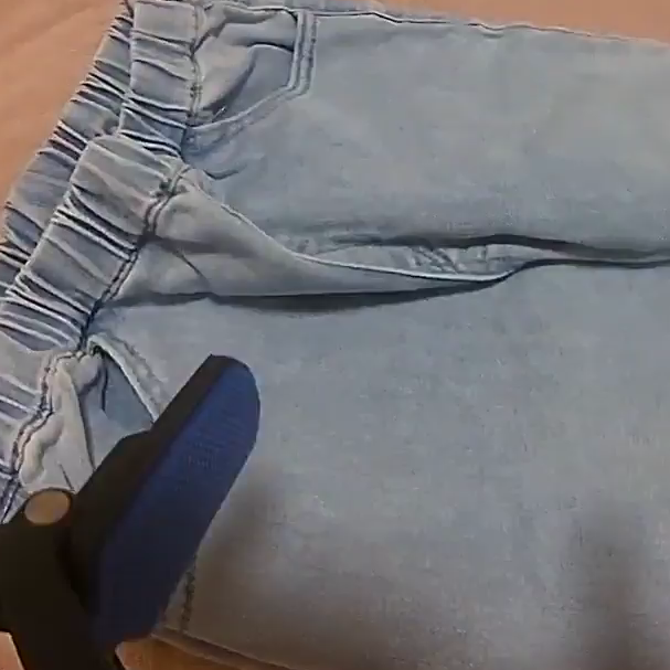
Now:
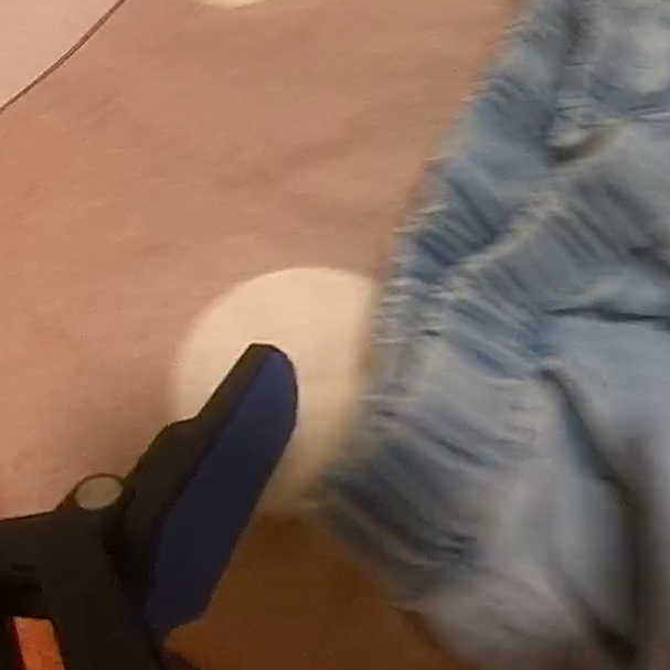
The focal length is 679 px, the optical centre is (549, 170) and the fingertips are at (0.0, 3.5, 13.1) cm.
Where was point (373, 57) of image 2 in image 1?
[6, 143]
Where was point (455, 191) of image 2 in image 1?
[9, 226]
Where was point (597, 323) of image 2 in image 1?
[151, 308]
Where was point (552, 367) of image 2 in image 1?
[95, 342]
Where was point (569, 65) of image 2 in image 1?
[120, 104]
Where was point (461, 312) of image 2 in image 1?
[6, 310]
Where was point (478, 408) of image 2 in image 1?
[16, 371]
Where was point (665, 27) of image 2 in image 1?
[232, 47]
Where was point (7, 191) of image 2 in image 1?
out of view
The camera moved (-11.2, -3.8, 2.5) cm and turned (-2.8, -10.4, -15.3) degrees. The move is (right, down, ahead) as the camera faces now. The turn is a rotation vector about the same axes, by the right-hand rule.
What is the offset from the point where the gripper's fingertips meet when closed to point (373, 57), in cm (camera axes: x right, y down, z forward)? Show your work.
In image 1: (6, 143)
Lens distortion: too large to triangulate
Estimated depth ≈ 22.6 cm
Right of the camera ≈ -6.1 cm
Down from the camera ≈ -3.9 cm
From the fingertips = (right, down, depth) - fingertips = (-6.1, -3.9, 22.6) - (0.0, 3.5, 13.1) = (-6.1, -7.4, 9.5) cm
Between the fingers? no
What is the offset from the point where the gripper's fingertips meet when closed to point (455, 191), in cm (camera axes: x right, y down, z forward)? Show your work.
In image 1: (9, 226)
Lens distortion: too large to triangulate
Estimated depth ≈ 16.9 cm
Right of the camera = (x - centre x) * depth / focal length = (455 - 549) * 16.9 / 679 = -2.3 cm
Down from the camera = (y - centre y) * depth / focal length = (191 - 170) * 16.9 / 679 = 0.5 cm
From the fingertips = (right, down, depth) - fingertips = (-2.3, 0.5, 16.9) - (0.0, 3.5, 13.1) = (-2.3, -3.0, 3.8) cm
Between the fingers? no
